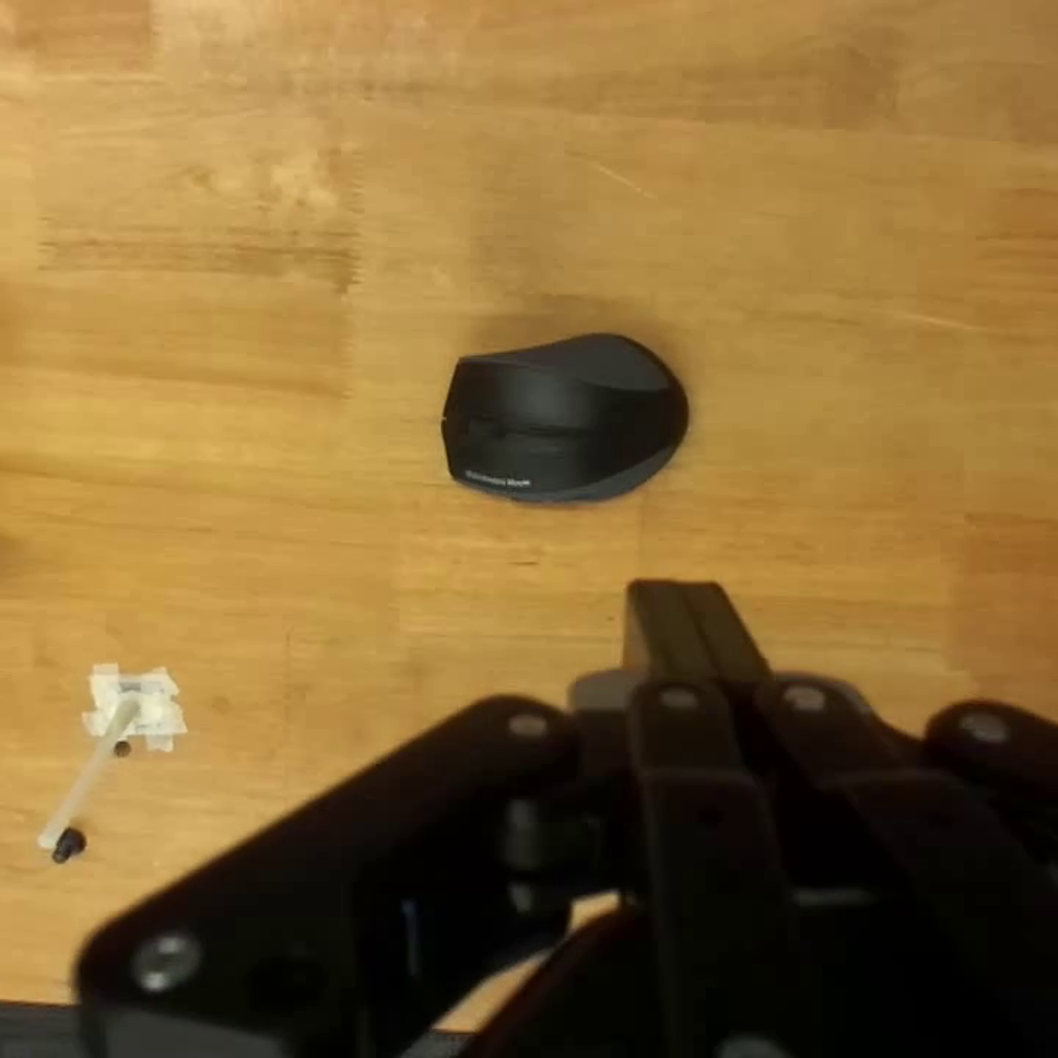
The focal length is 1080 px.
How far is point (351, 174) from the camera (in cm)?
44.2
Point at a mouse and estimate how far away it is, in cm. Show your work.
Position in the image: (565, 409)
Edges: (444, 445), (686, 400)
Span in the image = √((686 - 444)² + (445 - 400)²) = 246 px
Actual span ≈ 10.4 cm
Distance = focal length × actual span / span in the image = 1080 × 10.4 / 246 = 45.7 cm
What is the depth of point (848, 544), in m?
0.483
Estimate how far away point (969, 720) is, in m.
0.122
